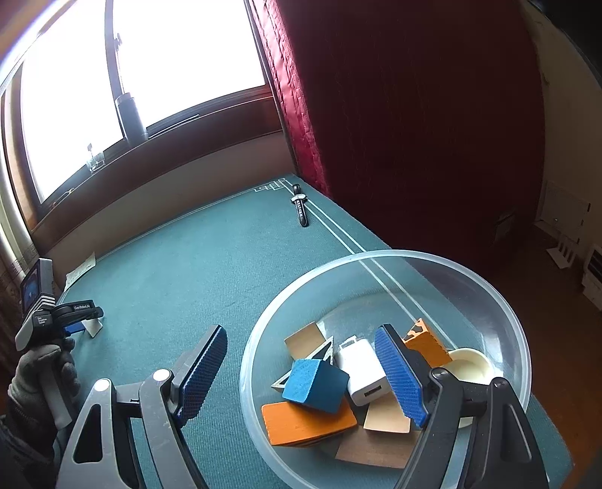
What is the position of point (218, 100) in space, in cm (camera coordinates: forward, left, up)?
(55.5, 26.4, 51.5)

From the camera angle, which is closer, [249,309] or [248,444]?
[248,444]

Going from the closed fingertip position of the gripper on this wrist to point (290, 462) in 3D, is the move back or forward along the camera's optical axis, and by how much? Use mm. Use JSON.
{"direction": "back", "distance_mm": 26}

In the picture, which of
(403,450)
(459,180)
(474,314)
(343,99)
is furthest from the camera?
(459,180)

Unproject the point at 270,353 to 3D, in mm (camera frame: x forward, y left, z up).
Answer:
(178, 26, -72)

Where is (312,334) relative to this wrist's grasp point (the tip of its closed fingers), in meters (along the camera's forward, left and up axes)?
(0.050, -0.007, -0.019)

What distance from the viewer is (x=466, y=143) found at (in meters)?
0.465

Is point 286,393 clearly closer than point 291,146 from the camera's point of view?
Yes

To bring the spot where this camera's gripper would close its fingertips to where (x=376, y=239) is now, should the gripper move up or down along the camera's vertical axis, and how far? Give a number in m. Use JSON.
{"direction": "up", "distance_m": 0.071}

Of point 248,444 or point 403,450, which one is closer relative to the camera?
point 403,450

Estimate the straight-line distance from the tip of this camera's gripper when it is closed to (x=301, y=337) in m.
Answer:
0.052

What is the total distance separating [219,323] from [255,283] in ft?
0.220

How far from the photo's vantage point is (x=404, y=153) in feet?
1.411

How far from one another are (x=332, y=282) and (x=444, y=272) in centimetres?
11.5

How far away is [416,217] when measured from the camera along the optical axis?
1.731ft

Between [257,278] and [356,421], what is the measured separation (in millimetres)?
206

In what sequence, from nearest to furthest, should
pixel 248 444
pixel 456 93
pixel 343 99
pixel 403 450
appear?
1. pixel 403 450
2. pixel 248 444
3. pixel 343 99
4. pixel 456 93

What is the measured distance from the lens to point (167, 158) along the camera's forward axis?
0.509 m

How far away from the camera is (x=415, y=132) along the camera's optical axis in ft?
1.343

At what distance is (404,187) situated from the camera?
18.61 inches

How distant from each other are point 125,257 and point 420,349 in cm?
59.9

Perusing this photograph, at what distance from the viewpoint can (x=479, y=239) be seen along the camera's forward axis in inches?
27.44

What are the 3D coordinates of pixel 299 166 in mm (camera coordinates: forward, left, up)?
(545, 8, 245)

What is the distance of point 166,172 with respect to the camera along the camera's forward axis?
1.726ft

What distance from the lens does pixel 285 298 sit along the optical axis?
0.206 meters

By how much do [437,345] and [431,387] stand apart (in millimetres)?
72

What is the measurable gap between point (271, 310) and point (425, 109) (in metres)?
0.533
